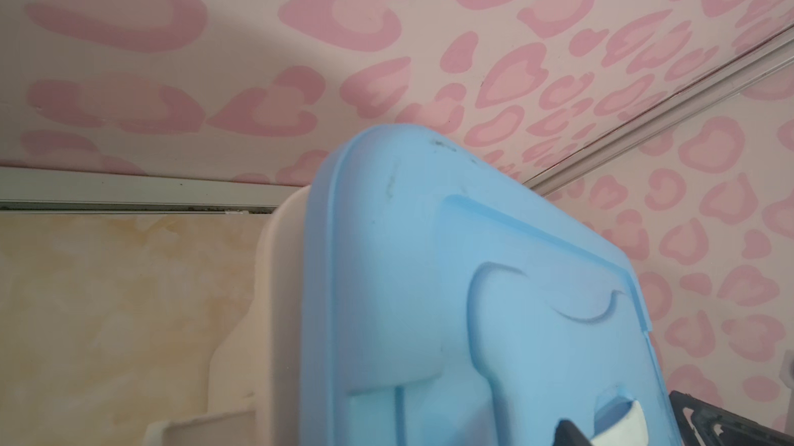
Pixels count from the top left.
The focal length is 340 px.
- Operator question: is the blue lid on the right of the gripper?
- yep
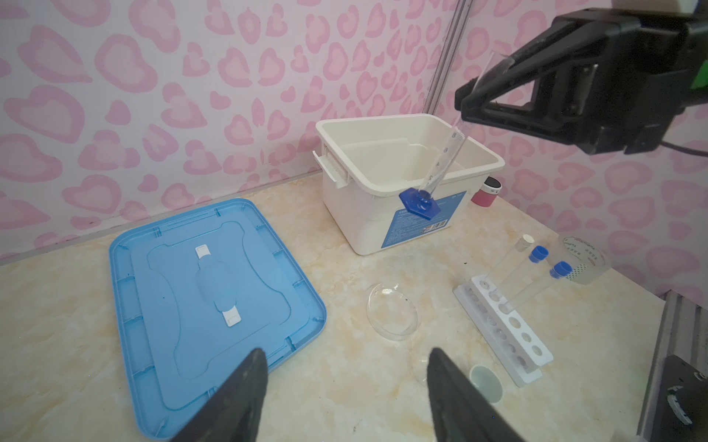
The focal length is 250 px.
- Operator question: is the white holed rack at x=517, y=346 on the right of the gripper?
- yep
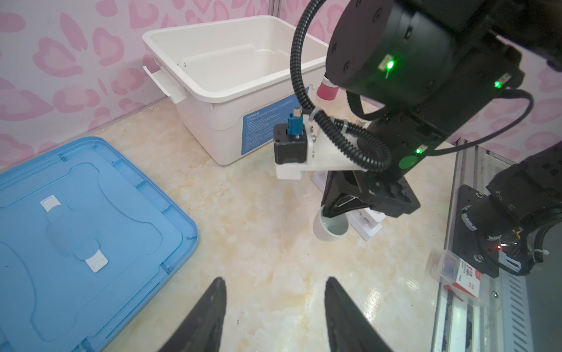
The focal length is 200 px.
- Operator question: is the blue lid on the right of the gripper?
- nope
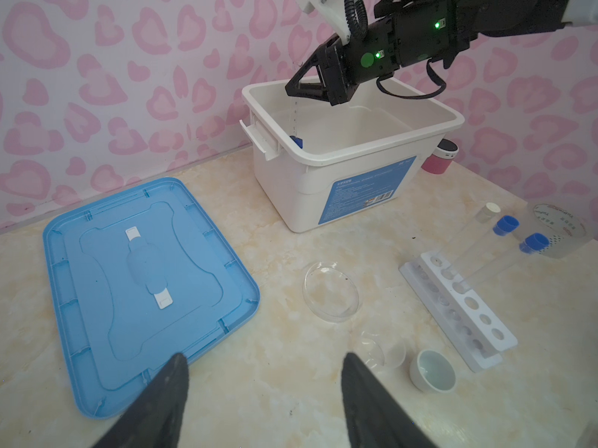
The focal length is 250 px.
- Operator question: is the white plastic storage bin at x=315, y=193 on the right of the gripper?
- yep
